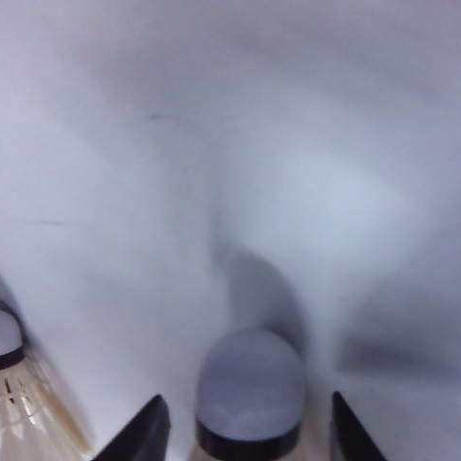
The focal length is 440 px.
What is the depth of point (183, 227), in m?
0.119
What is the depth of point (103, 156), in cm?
12.5
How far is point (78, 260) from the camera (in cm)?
15.6
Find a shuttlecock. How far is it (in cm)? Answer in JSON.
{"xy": [250, 407], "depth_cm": 9.4}
